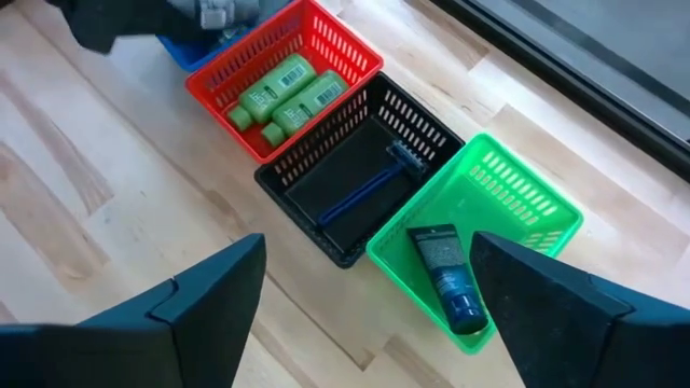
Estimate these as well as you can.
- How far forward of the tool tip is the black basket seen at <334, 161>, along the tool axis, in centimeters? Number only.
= 25
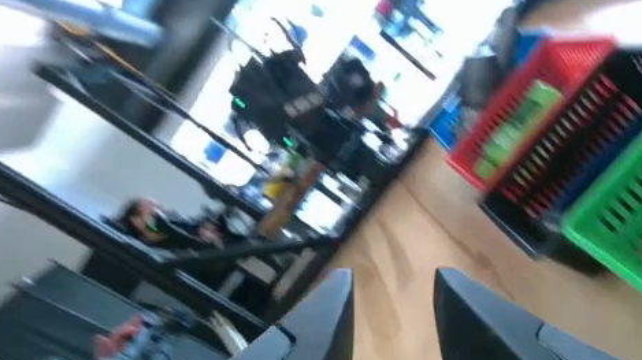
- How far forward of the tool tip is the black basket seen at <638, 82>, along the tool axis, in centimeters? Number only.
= 25
